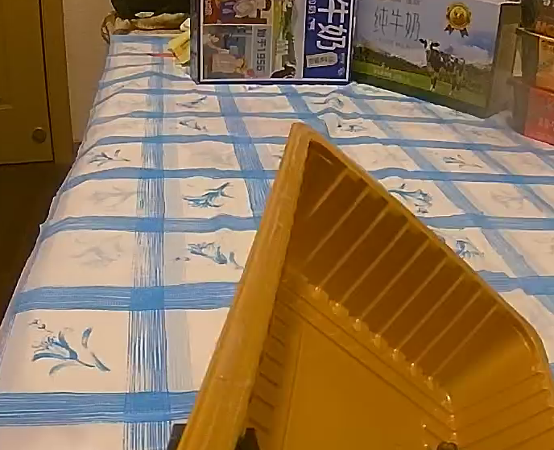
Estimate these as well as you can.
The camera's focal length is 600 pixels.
[request] Figure out whether the point at <274, 72> or the point at <540, 98> is nearer the camera.
[reply] The point at <540, 98>
[request] Length of the straight line joining the point at <326, 93> and the point at <274, 72>?
[reply] 102 millimeters
[request] Is the point at <314, 323> nearer to the camera than the point at <525, 171>, or the other way round?
[reply] The point at <314, 323>
